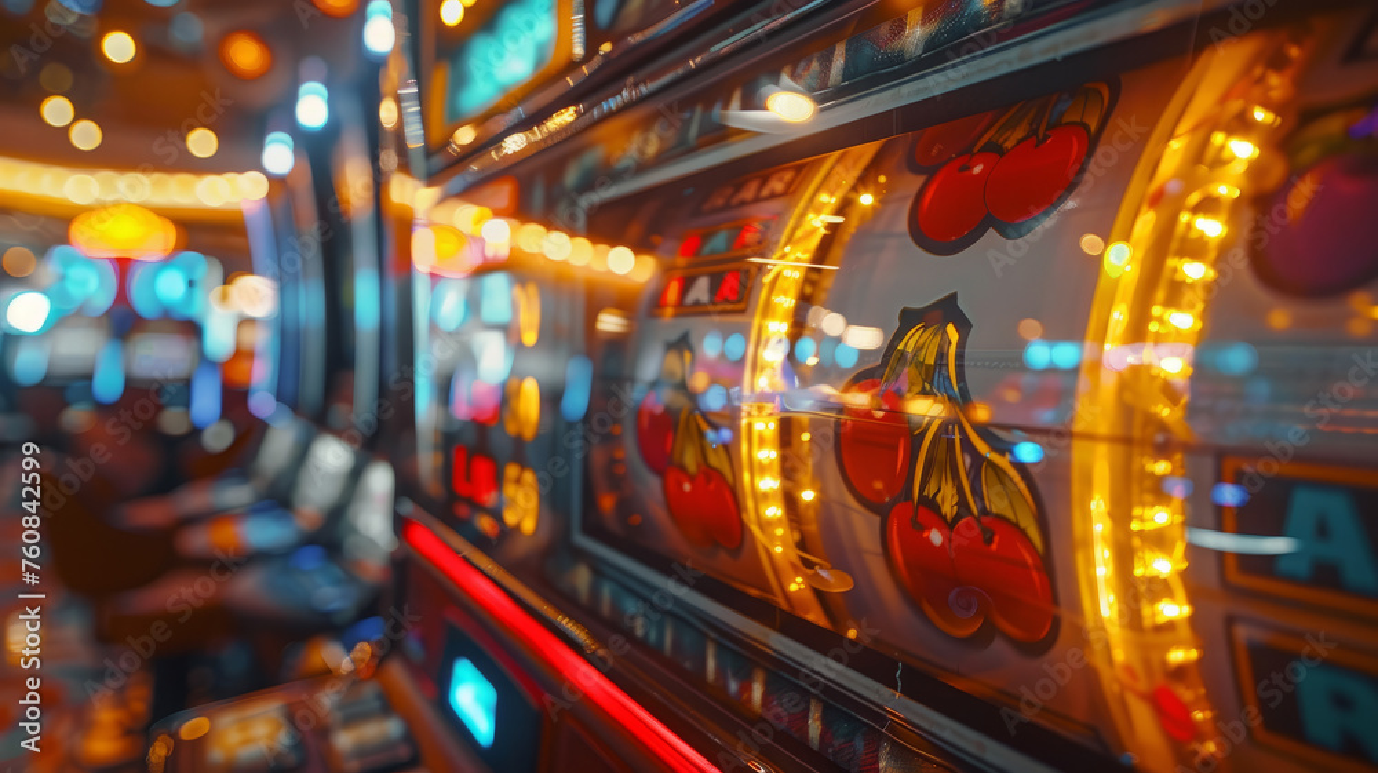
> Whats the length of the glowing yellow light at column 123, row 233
0.58 meters
